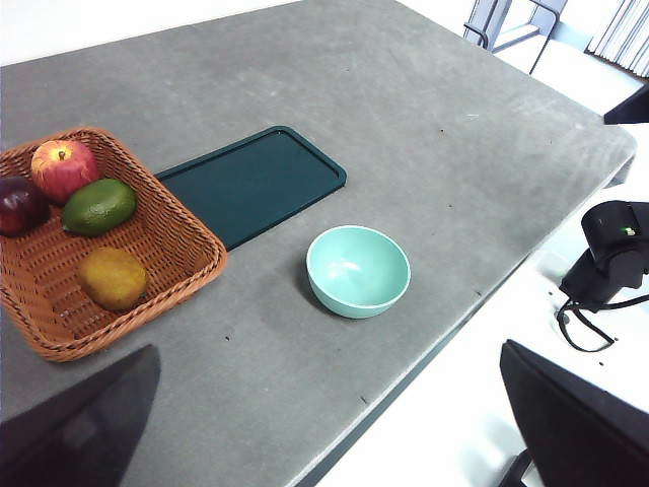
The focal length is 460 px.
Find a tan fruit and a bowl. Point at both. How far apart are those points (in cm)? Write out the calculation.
Tan fruit: at (112, 277), depth ≈ 45.9 cm
Bowl: at (358, 270), depth ≈ 57.5 cm
Difference in the image plane ≈ 25.1 cm
Depth difference = 57.5 - 45.9 = 11.6 cm
Total distance = sqrt(difference in the image plane^2 + depth difference^2) = sqrt(25.1^2 + 11.6^2) = 27.7 cm
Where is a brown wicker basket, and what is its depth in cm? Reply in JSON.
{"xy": [152, 254], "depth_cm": 54.3}
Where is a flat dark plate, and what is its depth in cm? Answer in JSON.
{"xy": [254, 183], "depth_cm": 66.2}
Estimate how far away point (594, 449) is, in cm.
8.4
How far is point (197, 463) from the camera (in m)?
0.41
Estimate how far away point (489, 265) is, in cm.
63.5
